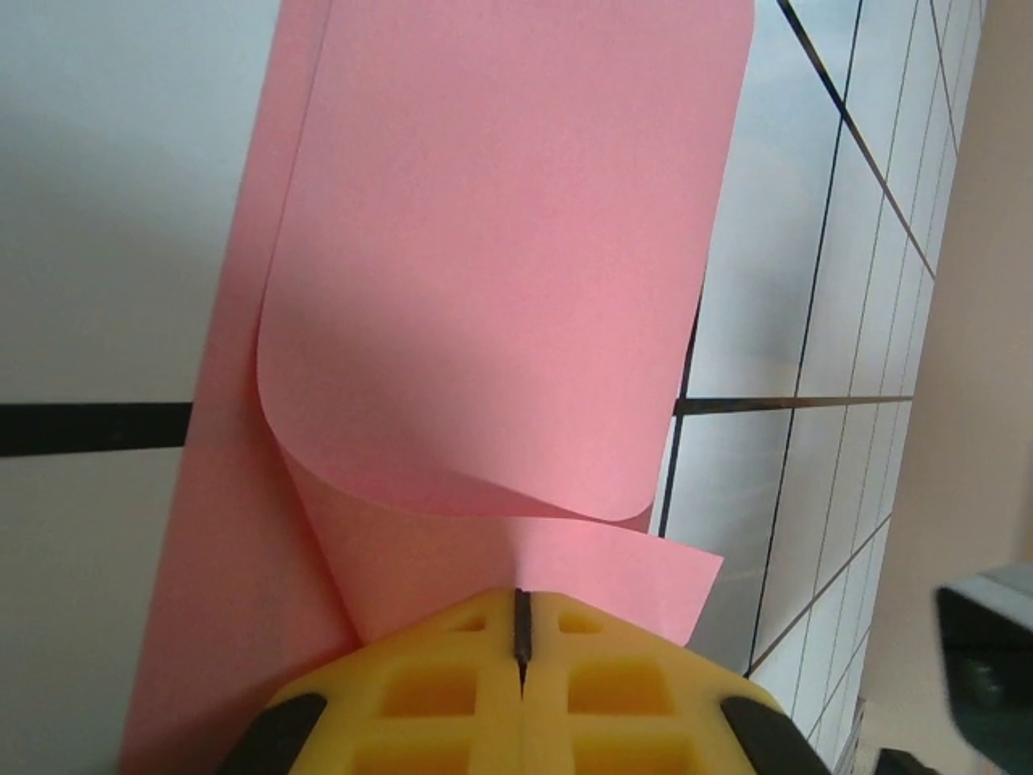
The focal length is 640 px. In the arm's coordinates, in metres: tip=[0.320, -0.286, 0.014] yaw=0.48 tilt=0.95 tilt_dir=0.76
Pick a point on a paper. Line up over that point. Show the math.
Paper: at (485, 291)
Going straight down, the gripper lands at: (490, 609)
Offset right in the picture ≈ -0.001 m
Offset up in the picture ≈ 0.048 m
Picture right, in the arm's axes = (cos(yaw), sin(yaw)) = (cos(0.48), sin(0.48)) = (0.887, 0.462)
Picture up, in the arm's axes = (-sin(yaw), cos(yaw)) = (-0.462, 0.887)
Move = offset right × picture right + offset up × picture up = -0.001 × (0.887, 0.462) + 0.048 × (-0.462, 0.887) = (-0.023, 0.042) m
New position = tip + move = (0.320, -0.286) + (-0.023, 0.042) = (0.297, -0.244) m
Distance to move = √((-0.023)² + 0.042²) = 0.048 m
Lined up to begin with (within 0.02 m)? 0.048 ≥ 0.02, so no
